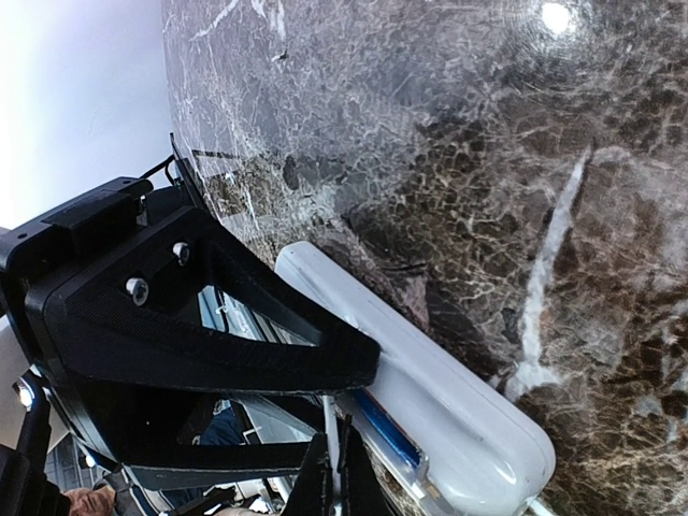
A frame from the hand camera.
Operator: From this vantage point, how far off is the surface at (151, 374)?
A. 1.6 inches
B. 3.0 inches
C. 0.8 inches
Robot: B
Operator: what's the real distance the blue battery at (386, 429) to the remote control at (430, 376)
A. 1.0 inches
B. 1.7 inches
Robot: A
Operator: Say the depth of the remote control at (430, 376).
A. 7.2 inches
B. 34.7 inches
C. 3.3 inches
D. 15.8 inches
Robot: C
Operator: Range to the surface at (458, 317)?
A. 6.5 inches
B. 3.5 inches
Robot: B
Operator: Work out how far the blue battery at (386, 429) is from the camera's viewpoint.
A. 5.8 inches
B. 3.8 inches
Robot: B
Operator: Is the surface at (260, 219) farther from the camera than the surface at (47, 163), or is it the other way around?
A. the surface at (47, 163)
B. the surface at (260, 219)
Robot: A
